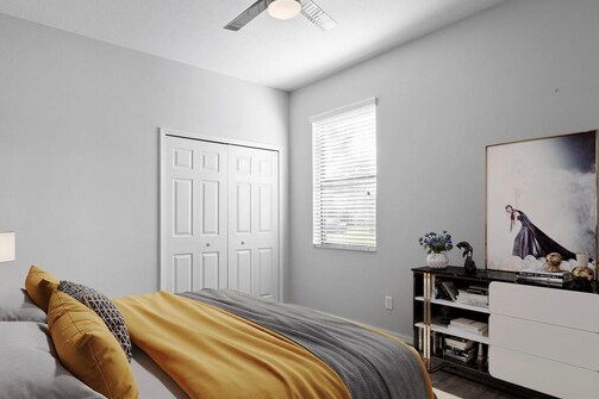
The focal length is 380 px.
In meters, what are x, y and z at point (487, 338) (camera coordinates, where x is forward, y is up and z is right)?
(2.70, -0.98, 1.31)

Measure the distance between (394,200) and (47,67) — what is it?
3.40 metres

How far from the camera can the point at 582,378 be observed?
2.25m

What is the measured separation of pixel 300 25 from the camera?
11.2 feet

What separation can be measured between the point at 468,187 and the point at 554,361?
1441mm

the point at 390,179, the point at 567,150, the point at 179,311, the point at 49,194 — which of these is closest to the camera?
the point at 179,311

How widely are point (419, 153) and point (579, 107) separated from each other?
4.06ft

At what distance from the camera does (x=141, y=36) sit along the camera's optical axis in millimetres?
3527

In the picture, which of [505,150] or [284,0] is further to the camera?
[505,150]

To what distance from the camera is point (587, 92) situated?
8.88 feet

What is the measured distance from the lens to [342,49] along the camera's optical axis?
3.88 meters

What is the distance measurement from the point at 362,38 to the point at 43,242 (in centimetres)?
338

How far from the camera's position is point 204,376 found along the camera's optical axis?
1314 millimetres

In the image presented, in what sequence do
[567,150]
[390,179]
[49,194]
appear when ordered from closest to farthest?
[567,150] → [49,194] → [390,179]

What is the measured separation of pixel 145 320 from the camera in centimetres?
192

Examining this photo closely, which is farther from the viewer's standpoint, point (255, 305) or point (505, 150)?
point (505, 150)

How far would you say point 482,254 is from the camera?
3156 mm

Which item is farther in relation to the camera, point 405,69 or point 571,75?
point 405,69

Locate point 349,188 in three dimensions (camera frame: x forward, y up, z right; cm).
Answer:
(435, 11, 56)

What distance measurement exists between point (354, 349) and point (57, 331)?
1.16 meters

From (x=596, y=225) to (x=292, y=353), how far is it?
2267 millimetres

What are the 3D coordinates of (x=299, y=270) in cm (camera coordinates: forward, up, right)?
(490, -92, -1)

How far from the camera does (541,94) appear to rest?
2.92 meters
